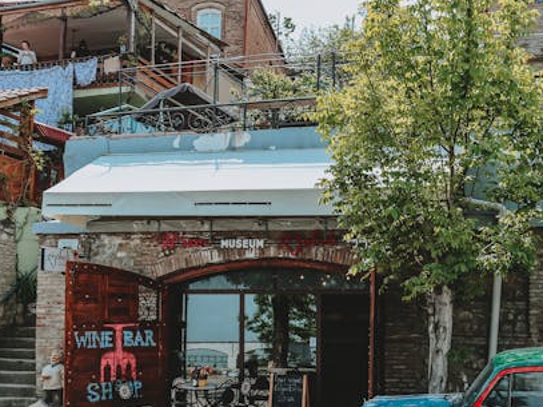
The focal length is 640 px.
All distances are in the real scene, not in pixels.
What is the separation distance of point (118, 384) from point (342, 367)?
3643mm

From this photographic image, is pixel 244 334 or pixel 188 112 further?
pixel 188 112

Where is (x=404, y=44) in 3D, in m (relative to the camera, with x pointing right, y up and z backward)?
(1.63, 1.93, -7.88)

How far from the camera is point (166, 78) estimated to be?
22569mm

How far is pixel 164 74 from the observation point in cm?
2346

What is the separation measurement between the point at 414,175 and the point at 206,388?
4486mm

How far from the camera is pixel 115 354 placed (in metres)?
10.3

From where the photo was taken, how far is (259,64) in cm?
2768

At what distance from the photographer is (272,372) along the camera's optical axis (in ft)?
34.1

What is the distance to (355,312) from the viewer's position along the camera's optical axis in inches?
423

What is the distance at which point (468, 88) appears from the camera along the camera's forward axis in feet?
25.0

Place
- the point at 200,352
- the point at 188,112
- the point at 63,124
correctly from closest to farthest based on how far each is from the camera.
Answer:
the point at 200,352 < the point at 188,112 < the point at 63,124

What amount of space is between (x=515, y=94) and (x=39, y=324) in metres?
8.80

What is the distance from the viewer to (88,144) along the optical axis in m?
12.4

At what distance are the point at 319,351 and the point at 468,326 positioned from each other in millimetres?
2503

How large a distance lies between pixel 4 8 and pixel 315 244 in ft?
55.2

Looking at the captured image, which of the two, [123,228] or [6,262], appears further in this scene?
[6,262]

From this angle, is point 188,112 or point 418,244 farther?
point 188,112

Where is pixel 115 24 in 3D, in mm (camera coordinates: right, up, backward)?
(-5315, 6120, -23410)

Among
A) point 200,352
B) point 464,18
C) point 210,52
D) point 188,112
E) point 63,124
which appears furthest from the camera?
point 210,52

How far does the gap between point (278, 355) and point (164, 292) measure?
88.2 inches

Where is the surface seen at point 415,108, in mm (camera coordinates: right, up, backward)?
(1763, 1153, -7821)

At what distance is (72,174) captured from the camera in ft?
39.0
